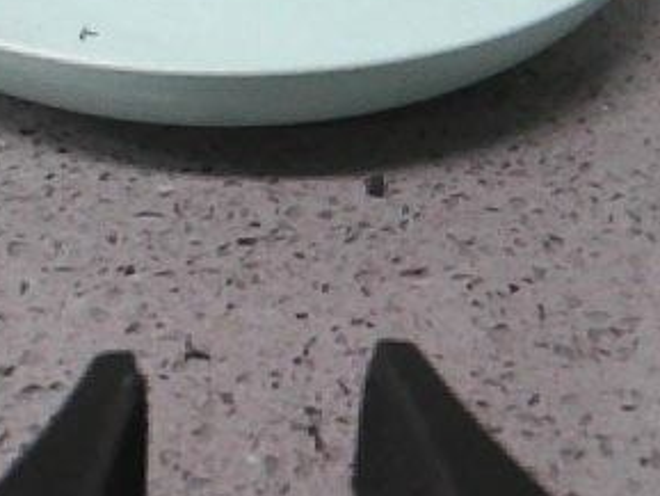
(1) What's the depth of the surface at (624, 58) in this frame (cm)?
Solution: 23.9
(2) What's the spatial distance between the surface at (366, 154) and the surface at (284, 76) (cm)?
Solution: 3.5
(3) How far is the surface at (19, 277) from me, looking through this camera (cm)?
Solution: 18.2
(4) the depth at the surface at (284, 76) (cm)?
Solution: 18.0
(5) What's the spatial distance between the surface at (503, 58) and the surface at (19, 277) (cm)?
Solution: 9.2
